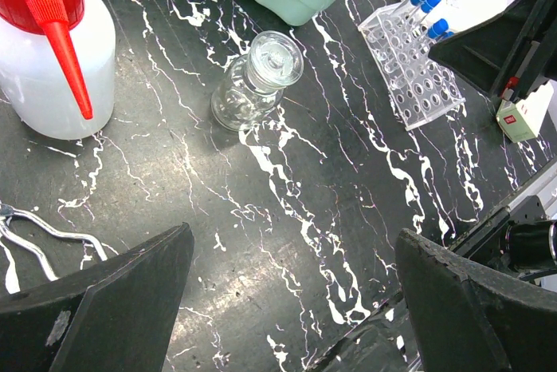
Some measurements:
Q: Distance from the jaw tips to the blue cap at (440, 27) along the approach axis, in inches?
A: 9.6 inches from the fingertips.
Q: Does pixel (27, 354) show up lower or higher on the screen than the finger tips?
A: Pixel (27, 354) is lower in the camera image.
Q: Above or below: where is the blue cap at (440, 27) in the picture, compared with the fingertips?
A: In the picture, the blue cap at (440, 27) is above the fingertips.
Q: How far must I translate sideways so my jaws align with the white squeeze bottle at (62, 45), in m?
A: From here, 0.081 meters left.
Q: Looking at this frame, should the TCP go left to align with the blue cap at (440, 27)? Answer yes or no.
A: No
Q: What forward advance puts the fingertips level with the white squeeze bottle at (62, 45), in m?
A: 0.037 meters ahead.
